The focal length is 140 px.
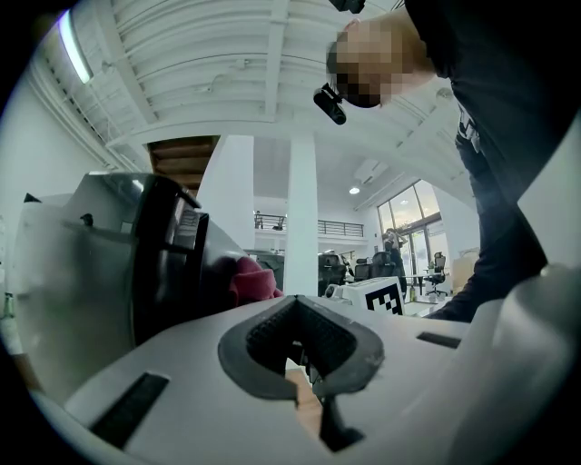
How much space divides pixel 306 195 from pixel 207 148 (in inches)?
66.21

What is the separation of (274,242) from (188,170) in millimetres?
5144

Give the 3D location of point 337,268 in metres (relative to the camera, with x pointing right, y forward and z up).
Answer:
(0.620, 1.893, -0.568)

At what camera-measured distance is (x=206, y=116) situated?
1.151 metres

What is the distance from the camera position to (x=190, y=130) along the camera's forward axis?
1.230 m

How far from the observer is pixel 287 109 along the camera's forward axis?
1.346 m

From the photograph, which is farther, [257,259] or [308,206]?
[257,259]

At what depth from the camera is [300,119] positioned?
4.360 ft

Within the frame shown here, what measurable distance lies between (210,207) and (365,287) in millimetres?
1506

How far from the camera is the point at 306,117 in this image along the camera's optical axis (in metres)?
1.358

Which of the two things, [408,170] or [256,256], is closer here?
[256,256]

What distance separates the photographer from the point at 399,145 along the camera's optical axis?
5.213 ft

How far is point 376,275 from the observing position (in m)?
1.591

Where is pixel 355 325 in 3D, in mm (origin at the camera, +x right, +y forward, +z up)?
(34, 63, -54)

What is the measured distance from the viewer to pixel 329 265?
1910 millimetres

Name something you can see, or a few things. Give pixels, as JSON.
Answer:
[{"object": "fridge", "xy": [159, 263]}, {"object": "cloth", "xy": [251, 281]}]

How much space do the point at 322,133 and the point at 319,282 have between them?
1981mm

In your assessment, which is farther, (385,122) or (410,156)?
(410,156)
